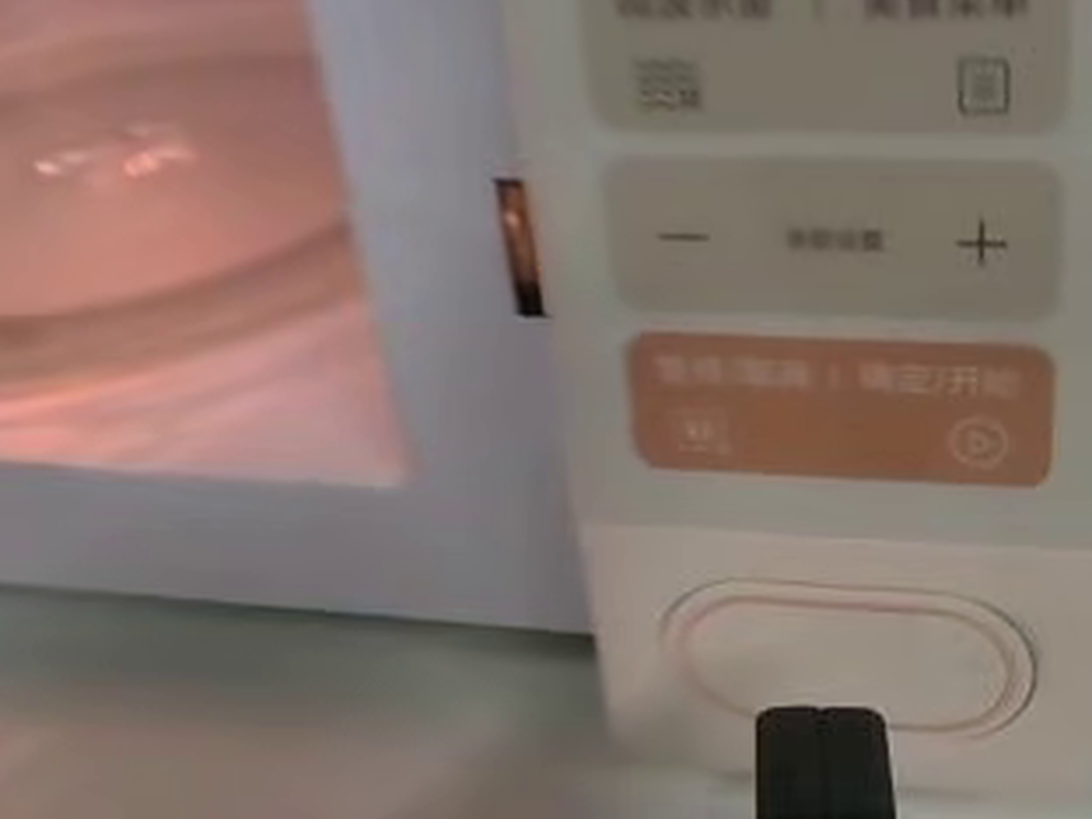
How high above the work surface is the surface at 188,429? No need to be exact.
44 millimeters
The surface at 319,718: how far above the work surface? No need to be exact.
0 millimeters
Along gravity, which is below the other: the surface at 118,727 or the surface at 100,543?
the surface at 118,727
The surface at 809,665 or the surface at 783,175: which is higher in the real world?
the surface at 783,175
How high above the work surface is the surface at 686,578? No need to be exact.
56 millimeters
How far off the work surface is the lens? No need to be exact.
201 millimeters
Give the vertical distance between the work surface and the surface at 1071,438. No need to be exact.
86 millimeters
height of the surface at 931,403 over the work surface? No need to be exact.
91 millimeters
